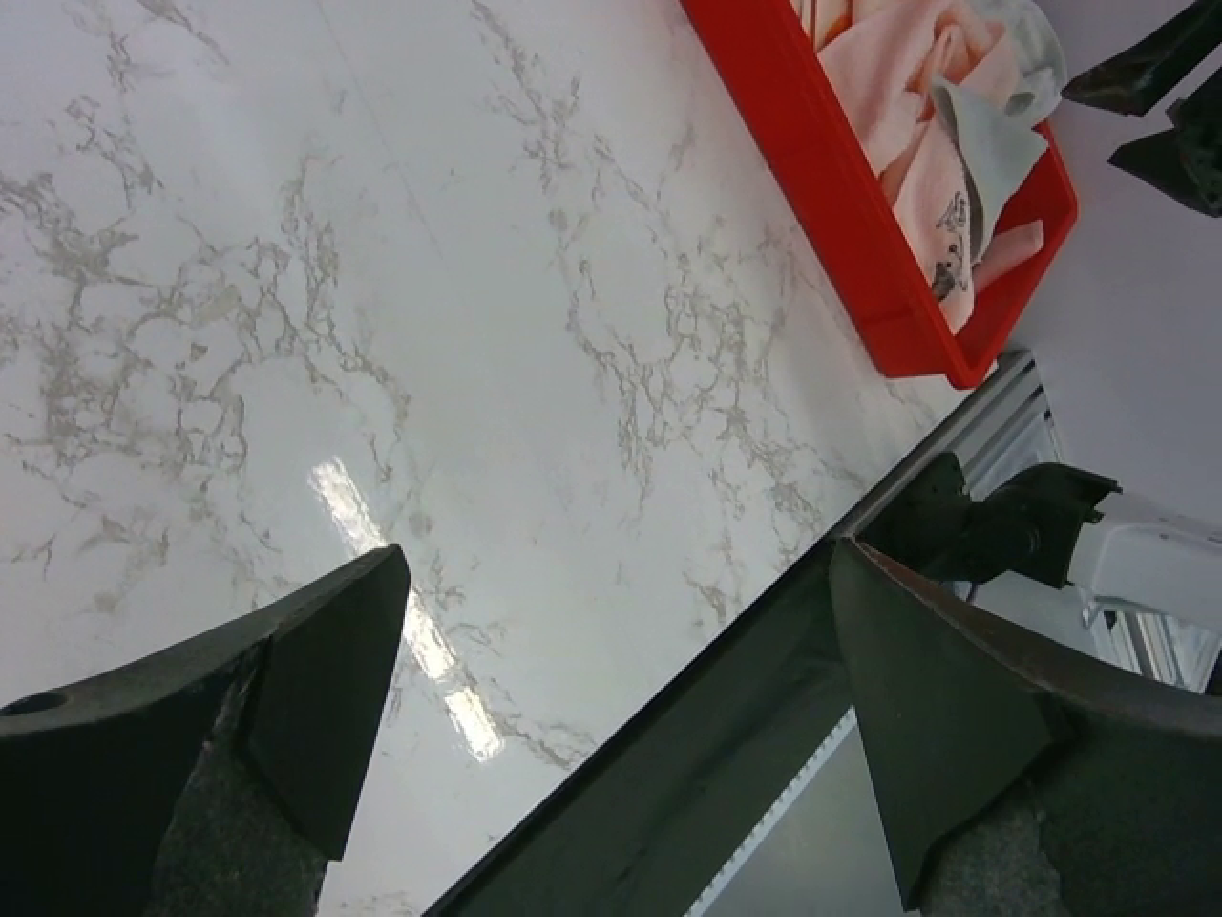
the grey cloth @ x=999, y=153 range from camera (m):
0.540
